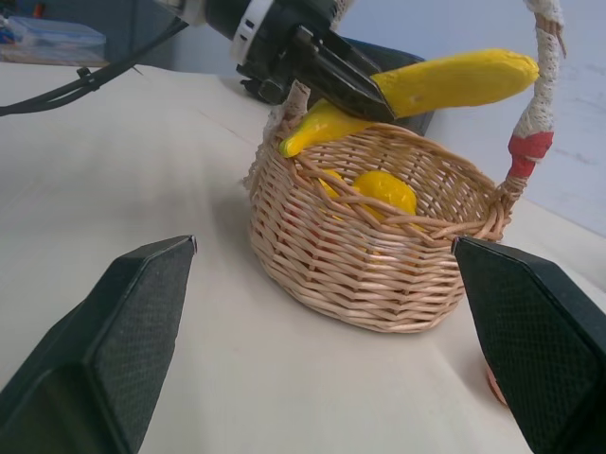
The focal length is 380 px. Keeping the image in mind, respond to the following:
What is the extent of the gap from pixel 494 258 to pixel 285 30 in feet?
0.594

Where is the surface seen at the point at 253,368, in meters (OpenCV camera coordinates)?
(-0.028, 0.087, 0.229)

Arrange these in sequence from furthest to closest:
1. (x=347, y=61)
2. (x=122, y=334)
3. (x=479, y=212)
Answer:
(x=479, y=212) → (x=347, y=61) → (x=122, y=334)

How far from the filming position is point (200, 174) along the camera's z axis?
43.3 centimetres

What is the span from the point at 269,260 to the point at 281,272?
0.015 m

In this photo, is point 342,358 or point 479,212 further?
point 479,212

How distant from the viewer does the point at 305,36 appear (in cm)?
20.9

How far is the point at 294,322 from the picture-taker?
10.54 inches

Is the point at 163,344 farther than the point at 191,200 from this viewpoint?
No

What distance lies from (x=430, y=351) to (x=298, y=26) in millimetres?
238

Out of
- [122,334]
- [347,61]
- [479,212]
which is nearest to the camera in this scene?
[122,334]

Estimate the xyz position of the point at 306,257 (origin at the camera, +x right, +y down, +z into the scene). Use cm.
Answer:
(0.6, 2.2, 26.6)

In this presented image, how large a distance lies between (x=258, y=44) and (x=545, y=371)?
0.207 m

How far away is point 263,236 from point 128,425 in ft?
0.777

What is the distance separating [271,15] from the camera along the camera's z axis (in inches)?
8.08

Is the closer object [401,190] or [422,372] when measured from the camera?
[422,372]

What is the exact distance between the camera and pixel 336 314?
275mm

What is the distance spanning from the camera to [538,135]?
0.262 m

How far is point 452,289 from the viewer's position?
0.274 meters

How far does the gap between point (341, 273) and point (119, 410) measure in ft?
0.685

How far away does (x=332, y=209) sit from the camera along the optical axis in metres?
0.243

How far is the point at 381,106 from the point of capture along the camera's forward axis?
233 millimetres

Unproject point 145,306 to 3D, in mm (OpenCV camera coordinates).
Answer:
(-28, 15, 70)
